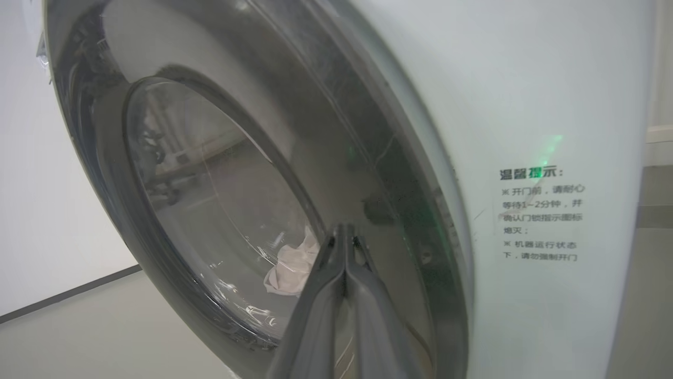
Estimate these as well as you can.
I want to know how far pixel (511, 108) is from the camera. Roughly 2.9 inches from the viewpoint.
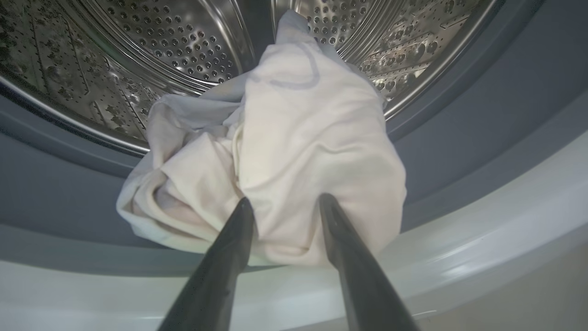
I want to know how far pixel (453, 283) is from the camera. Roughly 5.9 inches from the viewpoint.
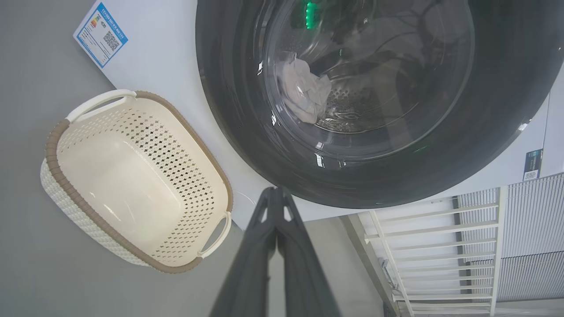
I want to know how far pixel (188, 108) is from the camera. Roughly 15.6 inches from the viewpoint.
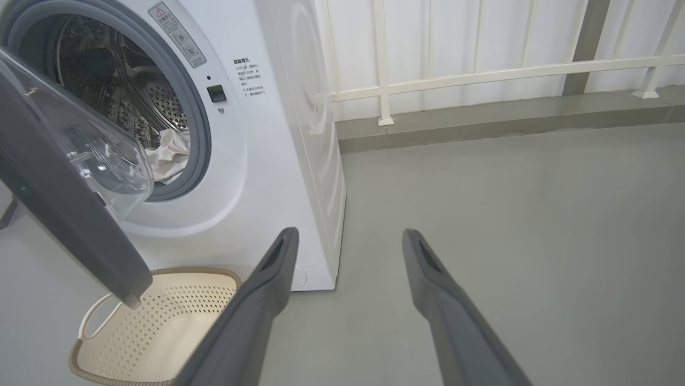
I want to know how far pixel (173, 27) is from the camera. Roughly 12.1 inches from the viewpoint.
